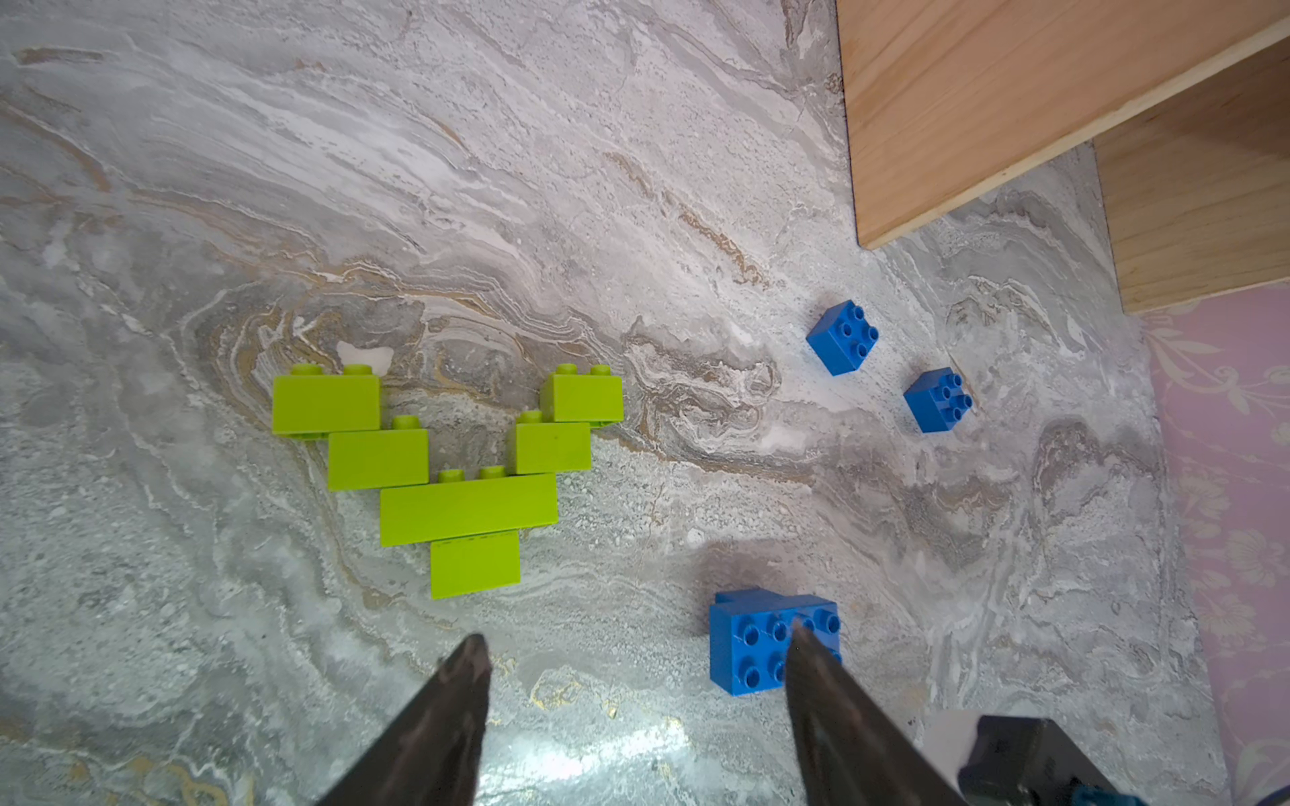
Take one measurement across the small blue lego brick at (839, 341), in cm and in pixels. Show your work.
Real span ≈ 3.7 cm
Edge pixels: (818, 357), (867, 321)
Apparent span = √((867 - 818)² + (357 - 321)²) = 61 px
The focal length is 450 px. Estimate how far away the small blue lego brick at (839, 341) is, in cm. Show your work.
Distance from the camera = focal length · real span / apparent span = 450 · 3.7 / 61 = 27.3 cm
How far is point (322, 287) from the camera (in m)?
0.192
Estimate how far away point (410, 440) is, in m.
0.168
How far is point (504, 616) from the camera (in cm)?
20.2
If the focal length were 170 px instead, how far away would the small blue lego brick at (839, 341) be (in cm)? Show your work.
Distance from the camera = focal length · real span / apparent span = 170 · 3.7 / 61 = 10.3 cm
